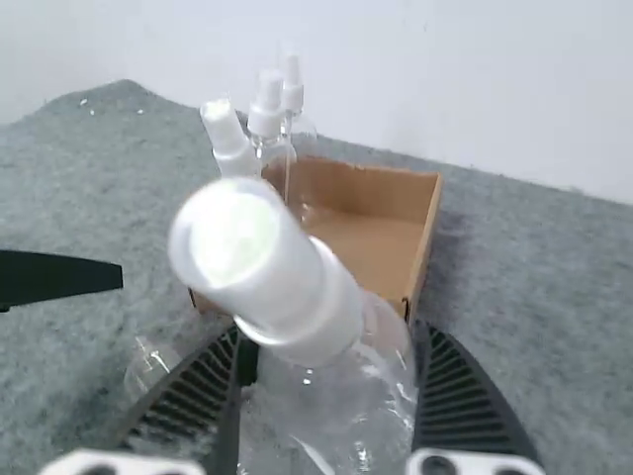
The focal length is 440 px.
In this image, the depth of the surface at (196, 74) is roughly 23.3 in.
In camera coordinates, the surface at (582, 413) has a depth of 9.8 in.
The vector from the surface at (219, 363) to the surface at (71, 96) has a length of 26.8 in.
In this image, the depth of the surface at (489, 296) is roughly 12.6 in.
